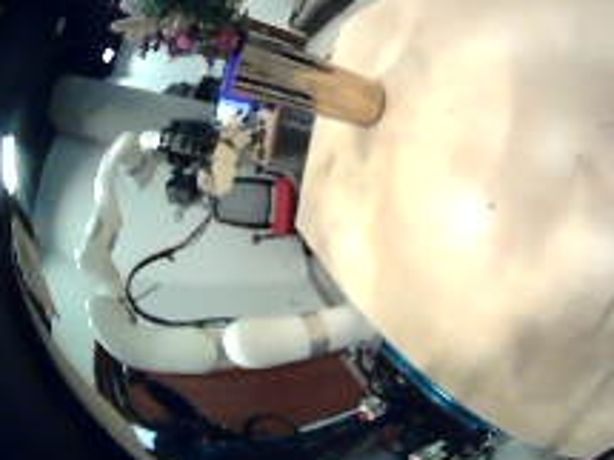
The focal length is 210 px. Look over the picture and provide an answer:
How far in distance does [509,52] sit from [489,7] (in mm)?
102

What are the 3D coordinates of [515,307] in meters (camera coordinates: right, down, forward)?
(0.218, 0.112, 0.172)

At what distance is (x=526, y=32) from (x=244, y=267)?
2.50 m

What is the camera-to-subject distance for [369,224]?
1.372 feet

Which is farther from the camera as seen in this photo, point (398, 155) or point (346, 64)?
point (346, 64)

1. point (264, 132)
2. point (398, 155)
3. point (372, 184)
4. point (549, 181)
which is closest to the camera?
point (549, 181)

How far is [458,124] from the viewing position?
0.698ft

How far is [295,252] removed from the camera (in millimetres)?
2675

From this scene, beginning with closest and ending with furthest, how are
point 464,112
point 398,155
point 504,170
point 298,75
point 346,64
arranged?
point 504,170 → point 464,112 → point 298,75 → point 398,155 → point 346,64

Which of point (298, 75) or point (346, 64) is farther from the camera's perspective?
point (346, 64)

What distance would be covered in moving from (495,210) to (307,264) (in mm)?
2472

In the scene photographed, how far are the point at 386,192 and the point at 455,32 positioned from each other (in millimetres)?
309

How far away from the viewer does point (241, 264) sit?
7.671 ft

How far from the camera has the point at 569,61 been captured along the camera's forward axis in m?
0.06

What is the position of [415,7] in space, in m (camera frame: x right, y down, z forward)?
(0.186, -0.447, 0.238)

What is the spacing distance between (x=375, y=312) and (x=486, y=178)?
1.075 ft

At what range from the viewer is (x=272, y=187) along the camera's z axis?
202.9 cm

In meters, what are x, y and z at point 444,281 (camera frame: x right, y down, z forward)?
(0.181, 0.084, 0.266)

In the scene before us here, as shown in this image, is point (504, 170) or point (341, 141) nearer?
point (504, 170)

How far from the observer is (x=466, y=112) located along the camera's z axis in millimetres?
197

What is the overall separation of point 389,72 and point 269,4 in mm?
4033

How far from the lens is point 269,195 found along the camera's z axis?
6.761 feet

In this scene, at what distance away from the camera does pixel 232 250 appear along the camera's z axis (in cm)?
239.6
